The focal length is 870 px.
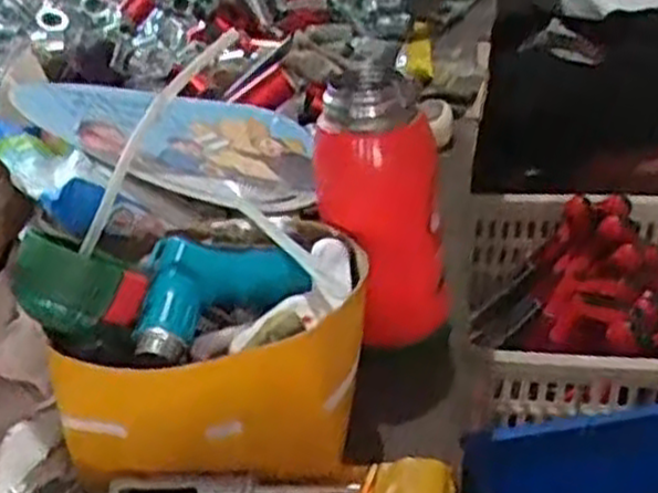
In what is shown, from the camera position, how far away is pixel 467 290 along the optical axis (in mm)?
1543

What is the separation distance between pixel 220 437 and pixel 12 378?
187 millimetres

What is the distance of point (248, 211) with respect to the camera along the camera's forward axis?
22.36 inches

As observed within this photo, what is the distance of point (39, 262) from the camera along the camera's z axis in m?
0.458

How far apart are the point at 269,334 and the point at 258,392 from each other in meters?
0.032

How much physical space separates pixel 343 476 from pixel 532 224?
1.180 metres

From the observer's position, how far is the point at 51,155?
0.551 metres

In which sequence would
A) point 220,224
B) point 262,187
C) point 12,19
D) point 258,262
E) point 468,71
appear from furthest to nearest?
point 468,71 > point 12,19 > point 262,187 > point 220,224 > point 258,262

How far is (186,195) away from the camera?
575 millimetres

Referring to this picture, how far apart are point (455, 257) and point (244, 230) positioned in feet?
3.249

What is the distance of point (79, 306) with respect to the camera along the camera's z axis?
46.1cm

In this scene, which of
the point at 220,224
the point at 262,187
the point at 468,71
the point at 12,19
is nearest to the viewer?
the point at 220,224

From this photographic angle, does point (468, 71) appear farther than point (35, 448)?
Yes

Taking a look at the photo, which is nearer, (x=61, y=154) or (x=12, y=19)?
(x=61, y=154)

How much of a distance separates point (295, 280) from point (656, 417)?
60.3 cm

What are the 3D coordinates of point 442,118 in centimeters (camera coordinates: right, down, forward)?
(12.7, -14.2, 96.7)

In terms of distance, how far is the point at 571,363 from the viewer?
1.044 meters

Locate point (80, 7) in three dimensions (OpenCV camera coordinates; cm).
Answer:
(-28.5, -27.4, 101.0)

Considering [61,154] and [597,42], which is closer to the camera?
[61,154]

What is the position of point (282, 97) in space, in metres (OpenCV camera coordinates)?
(-0.043, -0.138, 0.812)

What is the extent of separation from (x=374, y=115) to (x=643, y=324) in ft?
2.805

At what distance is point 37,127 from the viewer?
577 millimetres

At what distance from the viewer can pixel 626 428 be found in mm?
941
